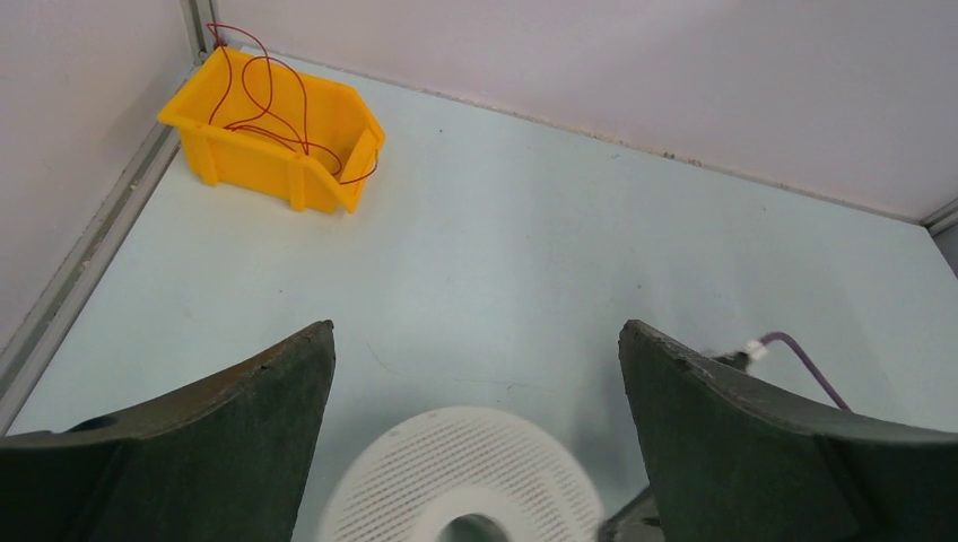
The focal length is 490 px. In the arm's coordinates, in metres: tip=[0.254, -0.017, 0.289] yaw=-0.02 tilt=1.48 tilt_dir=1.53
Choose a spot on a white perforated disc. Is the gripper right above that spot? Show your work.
White perforated disc: pixel (463, 462)
Going straight down, the gripper lands at: (398, 482)
Error right in the picture: about 0.046 m
Error up in the picture: about 0.017 m
Picture right, in the arm's axes = (cos(yaw), sin(yaw)) = (cos(-0.02), sin(-0.02)) = (1.000, -0.020)
Picture up, in the arm's axes = (-sin(yaw), cos(yaw)) = (0.020, 1.000)
Move = error right * picture right + error up * picture up = 0.046 * (1.000, -0.020) + 0.017 * (0.020, 1.000) = (0.046, 0.016) m
Goal = tip + move = (0.254, -0.017) + (0.046, 0.016) = (0.300, -0.001) m
Length of the move = sqrt(0.046^2 + 0.016^2) = 0.049 m
Lined up (within 0.02 m)? 0.049 >= 0.02, so no
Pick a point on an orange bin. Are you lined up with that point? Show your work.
Orange bin: pixel (237, 157)
Going straight down, the gripper lands at: (398, 482)
Error right in the picture: about -0.174 m
Error up in the picture: about 0.268 m
Picture right, in the arm's axes = (cos(yaw), sin(yaw)) = (cos(-0.02), sin(-0.02)) = (1.000, -0.020)
Picture up, in the arm's axes = (-sin(yaw), cos(yaw)) = (0.020, 1.000)
Move = error right * picture right + error up * picture up = -0.174 * (1.000, -0.020) + 0.268 * (0.020, 1.000) = (-0.169, 0.271) m
Goal = tip + move = (0.254, -0.017) + (-0.169, 0.271) = (0.085, 0.254) m
Length of the move = sqrt((-0.169)^2 + 0.271^2) = 0.319 m
Lined up (within 0.02 m)? 0.319 >= 0.02, so no
